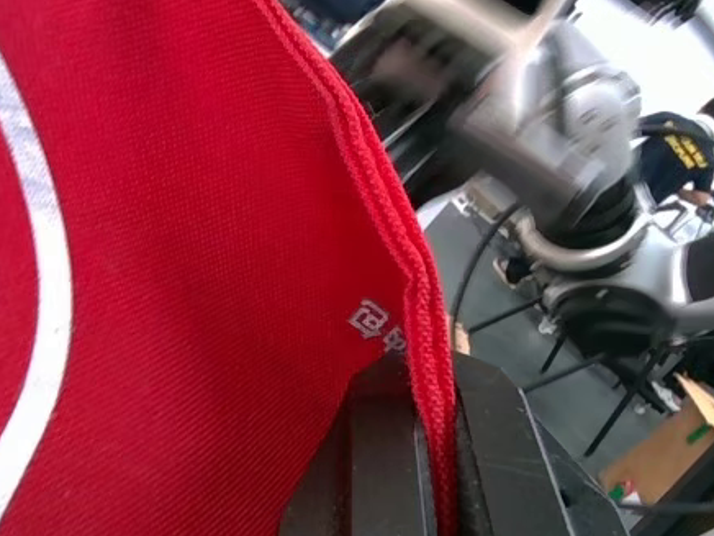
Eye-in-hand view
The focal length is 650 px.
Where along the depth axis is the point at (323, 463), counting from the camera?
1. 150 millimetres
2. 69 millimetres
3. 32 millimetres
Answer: 2
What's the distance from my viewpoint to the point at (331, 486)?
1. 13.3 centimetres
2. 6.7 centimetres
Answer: 2
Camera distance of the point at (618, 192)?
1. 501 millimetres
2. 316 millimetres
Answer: 2
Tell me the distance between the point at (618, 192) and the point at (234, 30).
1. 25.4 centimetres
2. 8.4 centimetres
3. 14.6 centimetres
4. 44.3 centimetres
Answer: 1
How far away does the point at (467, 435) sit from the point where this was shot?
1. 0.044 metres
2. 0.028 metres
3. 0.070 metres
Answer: 3
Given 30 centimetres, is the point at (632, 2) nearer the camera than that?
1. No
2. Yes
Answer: 2
